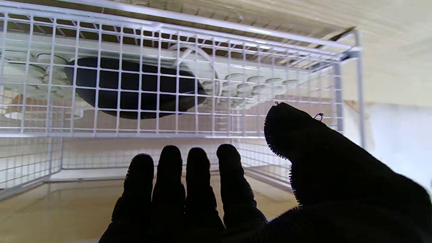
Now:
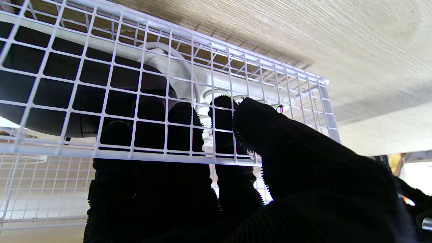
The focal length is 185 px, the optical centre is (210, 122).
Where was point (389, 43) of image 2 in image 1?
out of view
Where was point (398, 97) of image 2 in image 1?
out of view
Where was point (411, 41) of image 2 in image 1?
out of view
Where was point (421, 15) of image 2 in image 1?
out of view
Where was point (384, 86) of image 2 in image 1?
out of view
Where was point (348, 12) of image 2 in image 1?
out of view
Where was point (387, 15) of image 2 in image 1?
out of view
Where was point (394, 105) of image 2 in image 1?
out of view
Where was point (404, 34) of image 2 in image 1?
out of view
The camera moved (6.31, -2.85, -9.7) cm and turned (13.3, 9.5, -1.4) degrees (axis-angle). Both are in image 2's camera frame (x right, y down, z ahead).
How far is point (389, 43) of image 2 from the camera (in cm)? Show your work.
Match in image 1: out of view, so can't triangulate
Depth by eye ≈ 14.4 cm
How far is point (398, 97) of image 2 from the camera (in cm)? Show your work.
Match in image 1: out of view, so can't triangulate
Depth by eye ≈ 24.1 cm
